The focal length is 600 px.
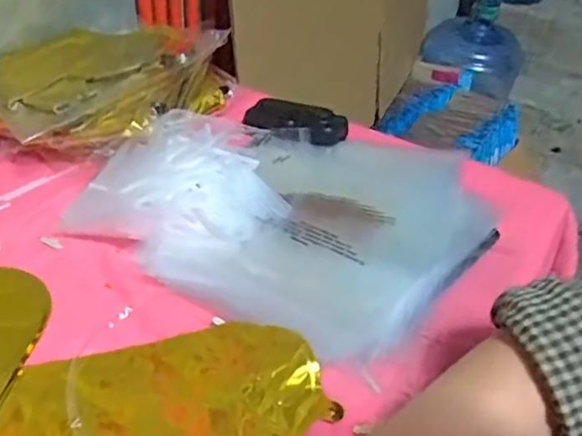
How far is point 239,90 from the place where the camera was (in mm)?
688

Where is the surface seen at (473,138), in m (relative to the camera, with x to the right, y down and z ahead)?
(0.371, -0.162, 1.239)

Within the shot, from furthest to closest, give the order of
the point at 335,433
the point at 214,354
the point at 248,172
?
the point at 248,172, the point at 214,354, the point at 335,433

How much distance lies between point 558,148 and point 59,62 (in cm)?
129.0

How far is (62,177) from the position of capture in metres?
0.58

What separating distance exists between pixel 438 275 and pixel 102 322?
256 mm

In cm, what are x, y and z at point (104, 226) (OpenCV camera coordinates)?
(-16.0, 0.8, 51.5)

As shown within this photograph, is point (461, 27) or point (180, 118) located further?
point (461, 27)

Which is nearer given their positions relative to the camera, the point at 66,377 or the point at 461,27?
the point at 66,377

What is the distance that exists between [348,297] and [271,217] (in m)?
0.11

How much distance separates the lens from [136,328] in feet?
1.49

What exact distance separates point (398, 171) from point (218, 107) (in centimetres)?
21.7

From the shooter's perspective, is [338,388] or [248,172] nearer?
[338,388]

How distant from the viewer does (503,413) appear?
31.5 centimetres

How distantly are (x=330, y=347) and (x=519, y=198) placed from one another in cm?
25.5

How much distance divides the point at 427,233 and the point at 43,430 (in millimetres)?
315

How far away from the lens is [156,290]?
482 mm

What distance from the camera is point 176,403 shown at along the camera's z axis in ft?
1.30

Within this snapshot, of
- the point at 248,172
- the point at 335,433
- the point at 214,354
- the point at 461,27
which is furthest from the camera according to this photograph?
the point at 461,27

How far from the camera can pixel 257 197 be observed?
52.5 cm

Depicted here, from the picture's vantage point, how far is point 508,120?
1.27 m

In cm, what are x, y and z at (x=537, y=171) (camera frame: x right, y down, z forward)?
(65.2, -12.5, 162.9)

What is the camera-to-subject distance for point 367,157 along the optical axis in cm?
58.2
